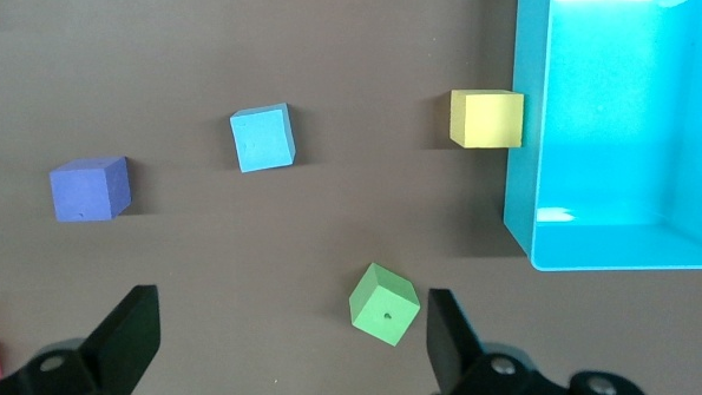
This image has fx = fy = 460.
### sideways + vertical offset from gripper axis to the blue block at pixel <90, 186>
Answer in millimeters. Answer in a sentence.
Aligning the claw with the blue block at pixel <90, 186> in the gripper frame takes 248 millimeters to the left and 39 millimeters down.

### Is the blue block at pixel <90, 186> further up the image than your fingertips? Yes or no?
Yes.

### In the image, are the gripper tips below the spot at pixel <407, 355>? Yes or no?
No.

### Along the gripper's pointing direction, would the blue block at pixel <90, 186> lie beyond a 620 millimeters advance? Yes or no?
no

